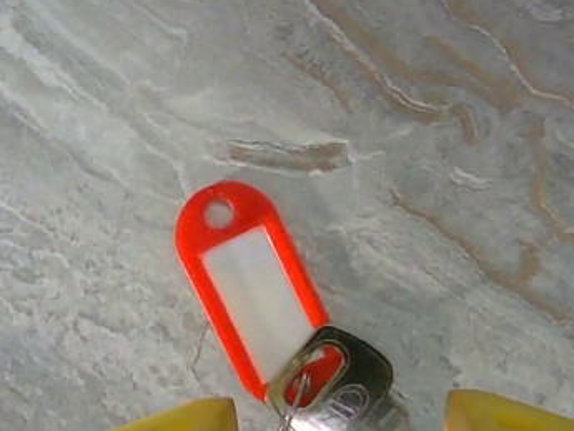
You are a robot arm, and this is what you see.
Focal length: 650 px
If you're looking at the silver key at (341, 396) in the image and want to look at the oblong red plastic tag at (250, 287) next, which way do you shift your gaze, left or right? Format: JSON
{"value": "left"}
Which horizontal direction in the camera image points from the oblong red plastic tag at (250, 287) toward the silver key at (341, 396): left or right? Format: JSON
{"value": "right"}
